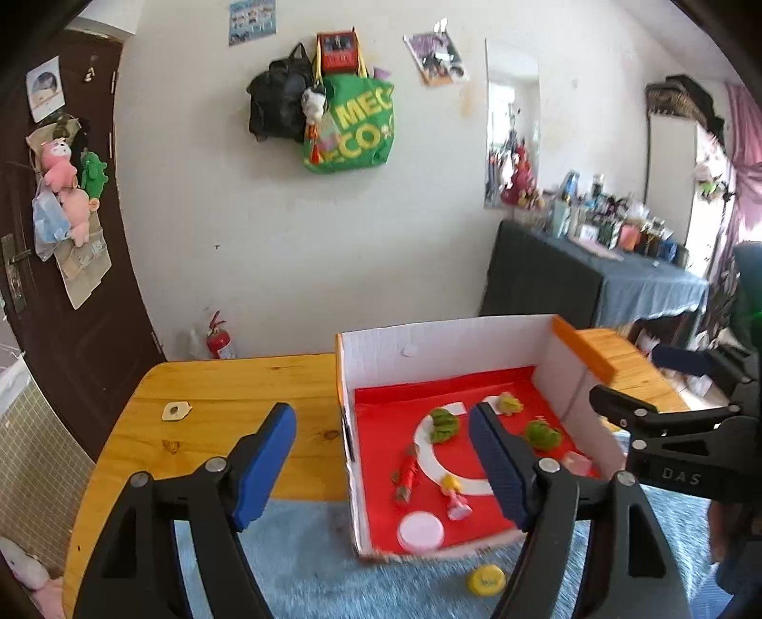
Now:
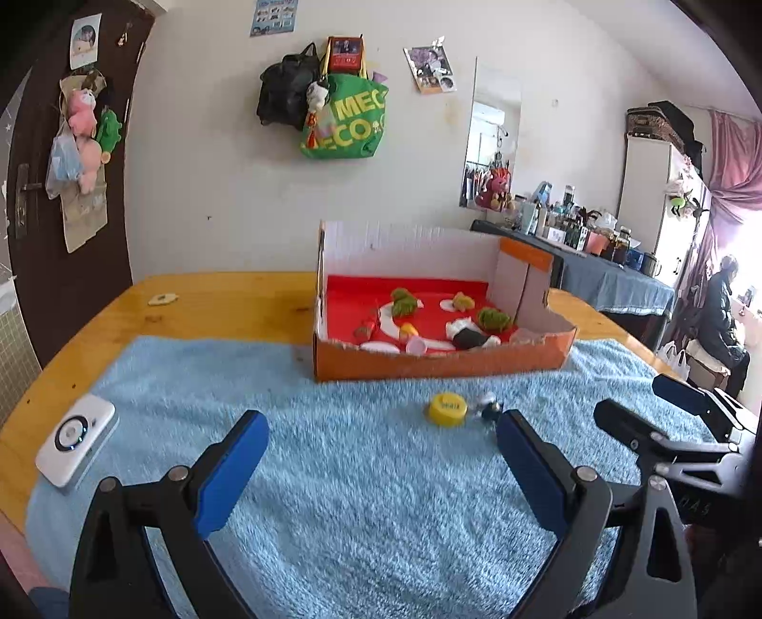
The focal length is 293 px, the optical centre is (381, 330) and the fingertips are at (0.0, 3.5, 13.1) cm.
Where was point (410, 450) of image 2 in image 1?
out of view
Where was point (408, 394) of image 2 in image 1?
[450, 568]
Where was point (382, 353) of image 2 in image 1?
[424, 549]
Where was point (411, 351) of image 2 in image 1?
[454, 520]
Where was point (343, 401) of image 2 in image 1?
[387, 581]
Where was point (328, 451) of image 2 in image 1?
out of view
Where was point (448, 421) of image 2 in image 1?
[487, 593]
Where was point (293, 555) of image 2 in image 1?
out of view
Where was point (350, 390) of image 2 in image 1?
[394, 572]
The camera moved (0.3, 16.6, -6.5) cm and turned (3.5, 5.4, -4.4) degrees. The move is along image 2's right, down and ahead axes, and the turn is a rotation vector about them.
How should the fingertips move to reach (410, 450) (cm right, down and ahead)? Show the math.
In image 1: out of view, so can't triangulate
Depth ≈ 19.3 cm
Right of the camera ≈ 2.0 cm
Down from the camera ≈ 8.4 cm
From the fingertips = (right, down, depth) − fingertips = (2.0, 8.4, 19.3) − (0.0, 3.5, 13.1) = (2.0, 4.9, 6.2) cm
Between the fingers? no
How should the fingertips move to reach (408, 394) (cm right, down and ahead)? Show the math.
In image 1: (450, 568)
Lens distortion: too large to triangulate
Depth ≈ 24.1 cm
Right of the camera = (x − centre x) × depth ÷ focal length = (408 − 381) × 24.1 ÷ 293 = 2.2 cm
Down from the camera = (y − centre y) × depth ÷ focal length = (394 − 330) × 24.1 ÷ 293 = 5.3 cm
From the fingertips = (right, down, depth) − fingertips = (2.2, 5.3, 24.1) − (0.0, 3.5, 13.1) = (2.2, 1.8, 11.0) cm
Between the fingers? no
